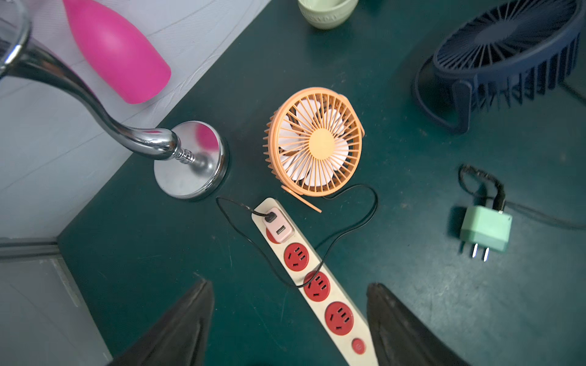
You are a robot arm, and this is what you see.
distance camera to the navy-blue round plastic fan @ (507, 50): 22 centimetres
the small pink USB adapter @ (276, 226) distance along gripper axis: 18 centimetres
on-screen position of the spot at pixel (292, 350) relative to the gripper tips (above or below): below
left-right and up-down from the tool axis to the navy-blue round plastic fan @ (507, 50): right by 24 centimetres, up by 10 centimetres
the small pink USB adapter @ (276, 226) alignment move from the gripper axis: left by 2 centimetres, down by 11 centimetres
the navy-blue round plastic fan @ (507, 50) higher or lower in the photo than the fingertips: higher
